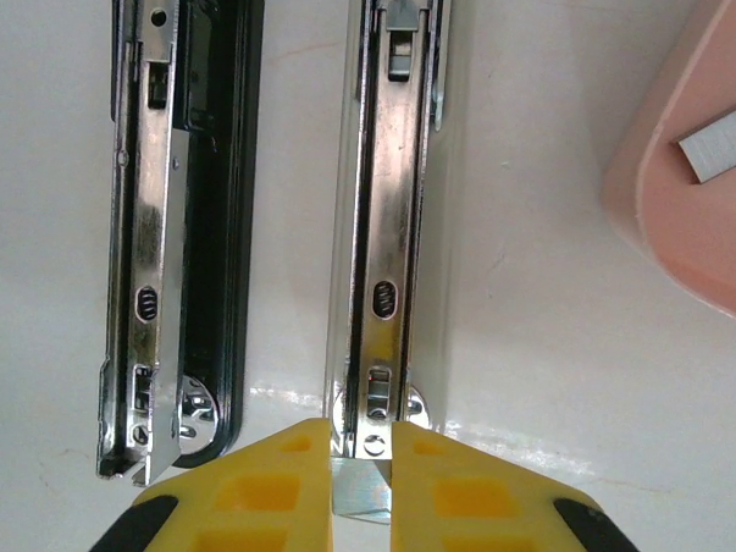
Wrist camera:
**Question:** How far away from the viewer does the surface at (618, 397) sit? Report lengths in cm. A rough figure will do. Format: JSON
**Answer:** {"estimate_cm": 14}

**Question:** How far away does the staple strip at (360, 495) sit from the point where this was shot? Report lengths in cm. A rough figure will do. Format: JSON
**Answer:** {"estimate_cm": 12}

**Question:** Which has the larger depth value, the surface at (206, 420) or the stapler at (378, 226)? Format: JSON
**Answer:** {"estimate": "surface at (206, 420)"}

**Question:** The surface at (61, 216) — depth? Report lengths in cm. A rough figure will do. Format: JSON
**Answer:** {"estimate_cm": 16}

